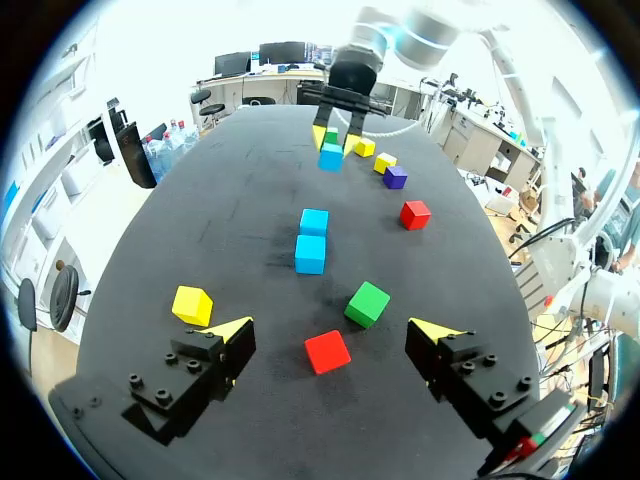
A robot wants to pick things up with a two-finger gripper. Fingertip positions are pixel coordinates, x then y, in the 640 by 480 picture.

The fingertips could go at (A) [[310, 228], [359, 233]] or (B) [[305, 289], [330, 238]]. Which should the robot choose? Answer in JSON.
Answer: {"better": "B", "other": "misses"}

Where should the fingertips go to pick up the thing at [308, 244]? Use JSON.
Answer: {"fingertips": [[287, 258], [332, 261]]}

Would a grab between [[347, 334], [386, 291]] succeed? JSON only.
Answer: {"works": true}

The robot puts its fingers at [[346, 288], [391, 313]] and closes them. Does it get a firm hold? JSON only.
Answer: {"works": true}

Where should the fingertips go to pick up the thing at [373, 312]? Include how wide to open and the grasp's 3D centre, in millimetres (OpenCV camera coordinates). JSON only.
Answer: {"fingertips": [[343, 295], [385, 323]], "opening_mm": 52, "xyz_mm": [35, 65, 203]}

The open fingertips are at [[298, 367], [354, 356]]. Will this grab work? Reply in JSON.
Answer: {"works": true}

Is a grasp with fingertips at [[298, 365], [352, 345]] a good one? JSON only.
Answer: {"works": true}

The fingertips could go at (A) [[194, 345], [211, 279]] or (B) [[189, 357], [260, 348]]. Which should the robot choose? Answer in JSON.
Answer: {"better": "A", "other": "misses"}

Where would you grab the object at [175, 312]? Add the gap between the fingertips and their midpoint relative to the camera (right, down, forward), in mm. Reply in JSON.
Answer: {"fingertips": [[194, 333], [201, 288]], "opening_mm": 52, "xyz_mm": [-137, 68, 179]}

